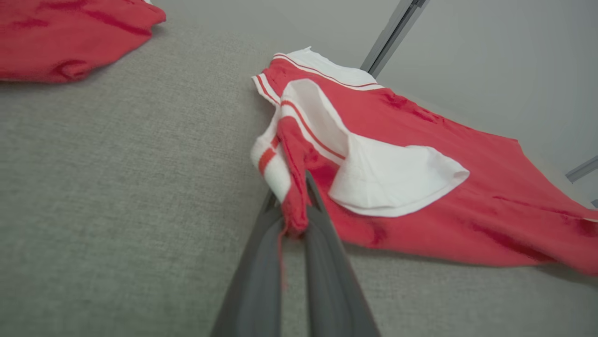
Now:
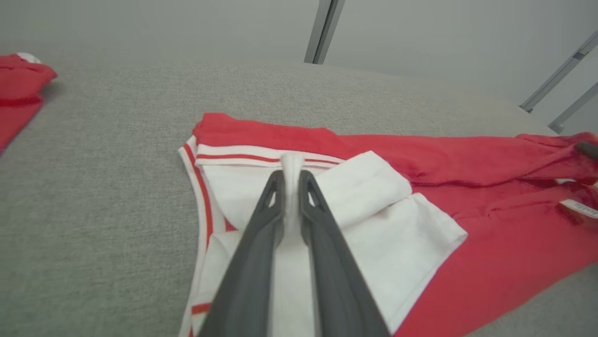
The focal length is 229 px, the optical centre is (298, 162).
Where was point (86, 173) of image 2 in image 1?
[180, 95]
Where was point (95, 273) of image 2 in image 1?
[178, 166]
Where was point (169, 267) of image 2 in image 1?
[237, 181]
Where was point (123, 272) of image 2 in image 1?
[201, 172]
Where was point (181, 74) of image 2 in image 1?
[260, 50]
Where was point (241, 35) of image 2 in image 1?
[303, 40]
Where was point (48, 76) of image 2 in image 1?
[161, 18]
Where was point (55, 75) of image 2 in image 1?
[165, 19]
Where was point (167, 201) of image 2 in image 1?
[241, 135]
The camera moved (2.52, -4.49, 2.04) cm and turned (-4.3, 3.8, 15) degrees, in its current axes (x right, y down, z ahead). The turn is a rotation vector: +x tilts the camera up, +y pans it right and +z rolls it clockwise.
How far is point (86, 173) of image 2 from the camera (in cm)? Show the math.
In image 1: (180, 95)
Lens distortion: too large to triangulate
Depth by eye ≈ 14.5 cm
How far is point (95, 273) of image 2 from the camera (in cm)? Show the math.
In image 1: (178, 166)
Lens distortion: too large to triangulate
Depth by eye ≈ 11.3 cm
